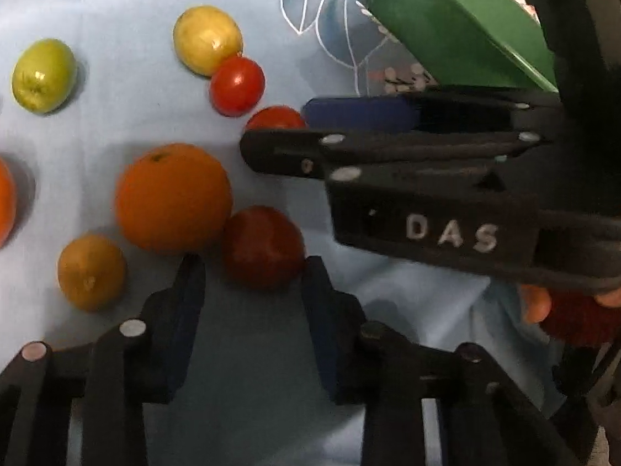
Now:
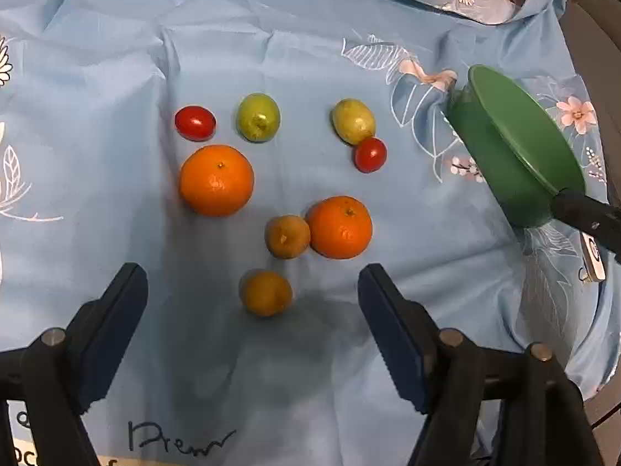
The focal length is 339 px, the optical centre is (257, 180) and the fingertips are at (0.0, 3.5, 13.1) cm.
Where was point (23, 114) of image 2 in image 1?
out of view
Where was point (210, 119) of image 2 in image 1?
out of view
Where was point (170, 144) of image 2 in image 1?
out of view
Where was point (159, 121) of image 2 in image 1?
out of view
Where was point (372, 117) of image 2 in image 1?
[232, 25]
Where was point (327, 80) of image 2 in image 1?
out of view
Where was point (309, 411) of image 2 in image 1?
out of view
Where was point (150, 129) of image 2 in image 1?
out of view
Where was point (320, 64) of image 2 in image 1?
out of view
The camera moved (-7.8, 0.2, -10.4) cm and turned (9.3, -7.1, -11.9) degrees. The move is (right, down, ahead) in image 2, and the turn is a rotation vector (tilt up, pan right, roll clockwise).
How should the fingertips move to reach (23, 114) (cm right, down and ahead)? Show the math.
Match in image 1: out of view, so can't triangulate
Estimated depth ≈ 21.5 cm
Right of the camera ≈ -18.3 cm
Down from the camera ≈ -5.2 cm
From the fingertips = (right, down, depth) − fingertips = (-18.3, -5.2, 21.5) − (0.0, 3.5, 13.1) = (-18.3, -8.7, 8.4) cm
Is that point where the fingertips would close? no
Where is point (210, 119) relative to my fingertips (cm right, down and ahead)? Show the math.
Match in image 1: out of view, so can't triangulate
Estimated depth ≈ 24.5 cm
Right of the camera = (x − centre x) × depth / focal length = (210 − 257) × 24.5 / 339 = -3.4 cm
Down from the camera = (y − centre y) × depth / focal length = (119 − 180) × 24.5 / 339 = -4.4 cm
From the fingertips = (right, down, depth) − fingertips = (-3.4, -4.4, 24.5) − (0.0, 3.5, 13.1) = (-3.4, -7.9, 11.4) cm
Is that point where the fingertips would close? no
